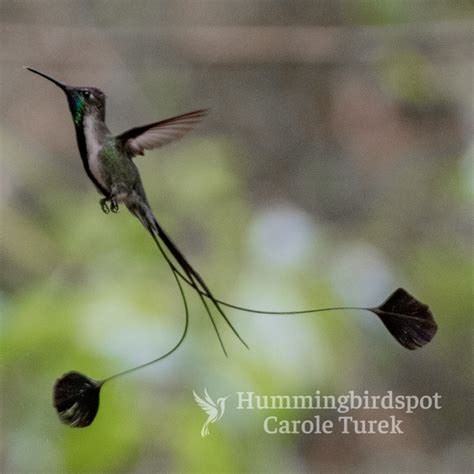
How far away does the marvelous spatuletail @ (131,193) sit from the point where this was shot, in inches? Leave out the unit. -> 16.8
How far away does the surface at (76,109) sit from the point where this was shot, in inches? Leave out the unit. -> 16.5
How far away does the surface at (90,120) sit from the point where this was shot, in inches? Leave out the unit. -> 16.6
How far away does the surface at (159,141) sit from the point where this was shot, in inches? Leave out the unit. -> 16.9
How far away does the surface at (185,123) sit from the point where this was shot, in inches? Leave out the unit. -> 16.7
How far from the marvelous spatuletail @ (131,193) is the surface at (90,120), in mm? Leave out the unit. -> 27
